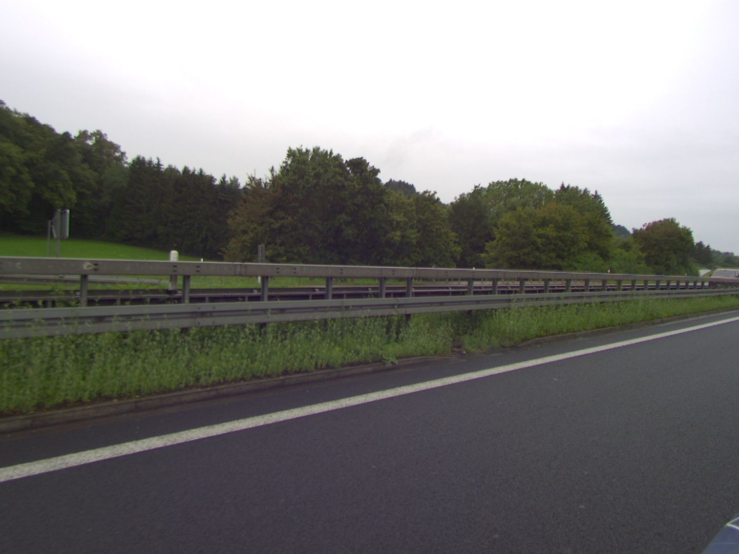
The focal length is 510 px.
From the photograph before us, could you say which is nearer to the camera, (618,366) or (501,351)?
(618,366)

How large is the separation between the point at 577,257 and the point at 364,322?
5566 centimetres

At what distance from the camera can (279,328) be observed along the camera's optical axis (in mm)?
8259

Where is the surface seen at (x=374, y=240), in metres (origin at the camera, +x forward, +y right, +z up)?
(39.35, 0.34, 2.68)

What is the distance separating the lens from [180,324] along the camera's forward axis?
654 cm

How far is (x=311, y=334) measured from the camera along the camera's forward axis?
26.4ft

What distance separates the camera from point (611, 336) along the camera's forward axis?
42.0 ft

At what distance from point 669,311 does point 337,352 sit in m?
15.4

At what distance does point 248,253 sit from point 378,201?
10605 millimetres

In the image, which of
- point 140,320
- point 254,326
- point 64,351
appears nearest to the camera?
point 64,351

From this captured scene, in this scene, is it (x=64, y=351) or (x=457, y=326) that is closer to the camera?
(x=64, y=351)

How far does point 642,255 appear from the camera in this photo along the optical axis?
243 ft

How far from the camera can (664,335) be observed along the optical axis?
1335cm

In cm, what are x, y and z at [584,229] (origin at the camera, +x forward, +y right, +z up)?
(6483, 2636, 569)

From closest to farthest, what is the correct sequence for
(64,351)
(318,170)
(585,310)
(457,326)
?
1. (64,351)
2. (457,326)
3. (585,310)
4. (318,170)

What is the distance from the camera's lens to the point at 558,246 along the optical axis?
58226 millimetres

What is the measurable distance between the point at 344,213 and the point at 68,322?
104 feet

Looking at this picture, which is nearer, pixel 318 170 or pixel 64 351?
pixel 64 351

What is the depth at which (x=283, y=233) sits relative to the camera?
3547cm

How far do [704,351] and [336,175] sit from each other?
2830 centimetres

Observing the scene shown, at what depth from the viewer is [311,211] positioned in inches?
1467

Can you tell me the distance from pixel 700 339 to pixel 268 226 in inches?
1073

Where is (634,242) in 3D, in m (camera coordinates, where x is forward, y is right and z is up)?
(74.66, 37.26, 4.72)
